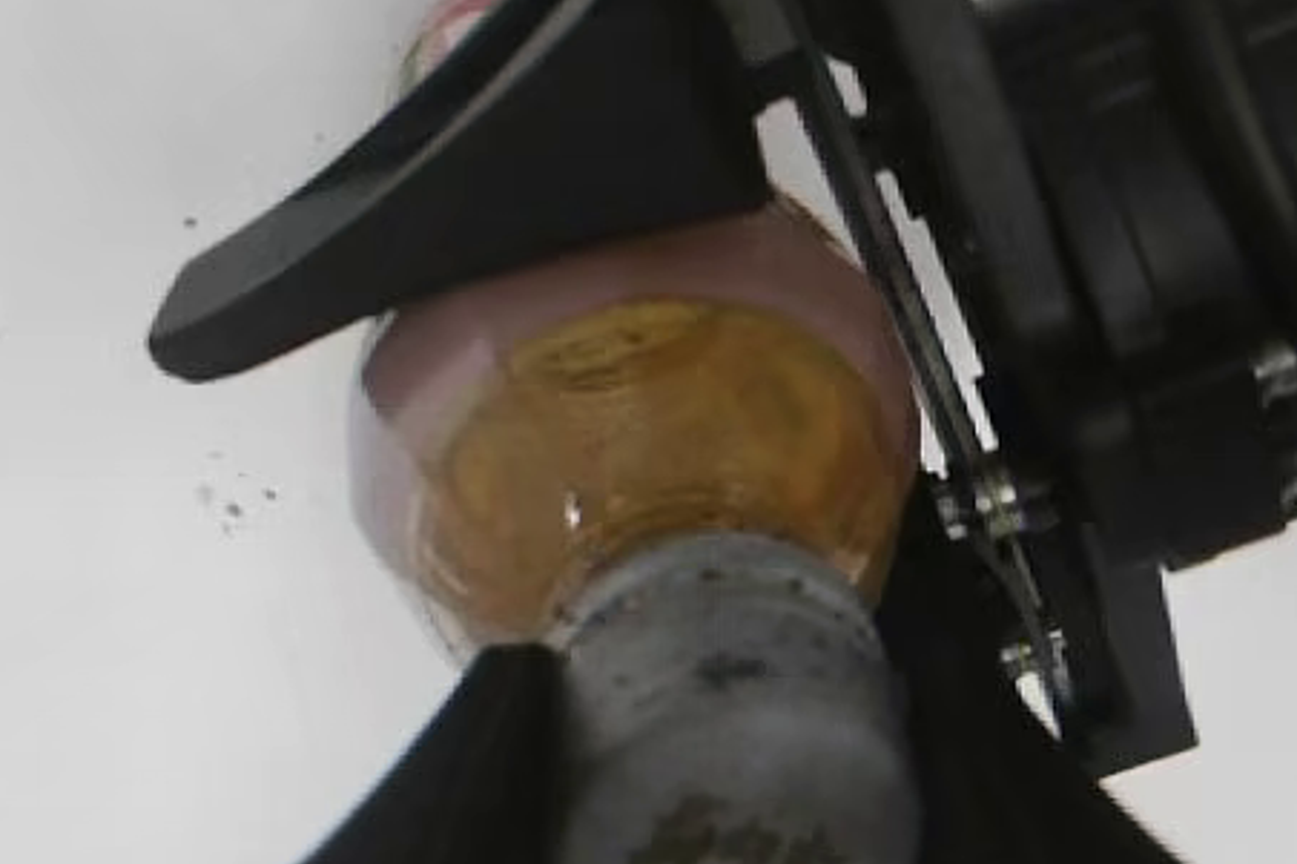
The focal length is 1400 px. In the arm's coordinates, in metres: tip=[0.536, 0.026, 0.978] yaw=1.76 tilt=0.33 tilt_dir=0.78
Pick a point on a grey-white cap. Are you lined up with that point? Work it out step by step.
Grey-white cap: pixel (738, 796)
Where the gripper would land: (737, 764)
Offset right in the picture ≈ -0.002 m
Offset up in the picture ≈ 0.014 m (measured parallel to the ground, though from here the point appears below the landing spot)
Picture right, in the arm's axes = (cos(yaw), sin(yaw)) = (cos(1.76), sin(1.76)) = (-0.188, 0.982)
Picture up, in the arm's axes = (-sin(yaw), cos(yaw)) = (-0.982, -0.188)
Move = offset right * picture right + offset up * picture up = -0.002 * (-0.188, 0.982) + 0.014 * (-0.982, -0.188) = (-0.013, -0.005) m
Goal = tip + move = (0.536, 0.026) + (-0.013, -0.005) = (0.523, 0.021) m
Length of the move = sqrt((-0.013)^2 + (-0.005)^2) = 0.014 m
Lined up (within 0.02 m)? 0.014 < 0.02, so yes
